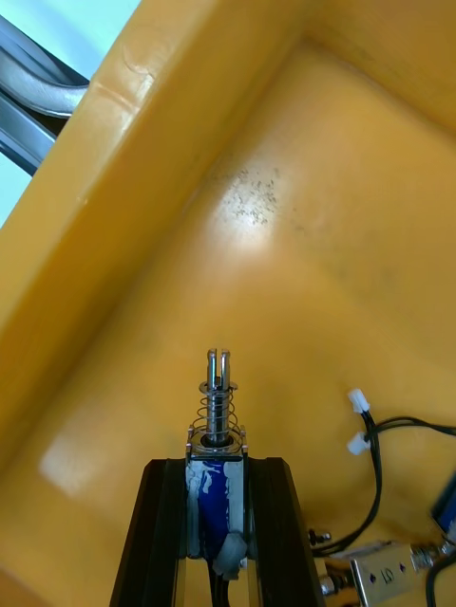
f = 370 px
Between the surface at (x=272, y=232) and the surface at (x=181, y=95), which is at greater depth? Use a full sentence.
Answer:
Of the surface at (x=272, y=232) and the surface at (x=181, y=95), the camera is farther from the surface at (x=272, y=232).
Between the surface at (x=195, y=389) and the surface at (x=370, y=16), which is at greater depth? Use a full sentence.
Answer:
Of the surface at (x=195, y=389) and the surface at (x=370, y=16), the camera is farther from the surface at (x=195, y=389).
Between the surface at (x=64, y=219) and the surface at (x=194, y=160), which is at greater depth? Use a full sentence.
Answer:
Of the surface at (x=64, y=219) and the surface at (x=194, y=160), the camera is farther from the surface at (x=194, y=160).
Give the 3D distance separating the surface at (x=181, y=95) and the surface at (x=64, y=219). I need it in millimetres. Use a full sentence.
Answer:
The distance from the surface at (x=181, y=95) to the surface at (x=64, y=219) is 45 mm.
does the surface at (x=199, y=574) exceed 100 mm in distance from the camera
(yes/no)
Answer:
Yes.
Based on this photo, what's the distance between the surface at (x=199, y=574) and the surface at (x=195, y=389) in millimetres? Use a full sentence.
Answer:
The distance separating the surface at (x=199, y=574) and the surface at (x=195, y=389) is roughly 83 mm.
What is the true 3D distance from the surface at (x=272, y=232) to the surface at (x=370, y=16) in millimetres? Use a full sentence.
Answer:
As the crow flies, the surface at (x=272, y=232) to the surface at (x=370, y=16) is 79 mm.
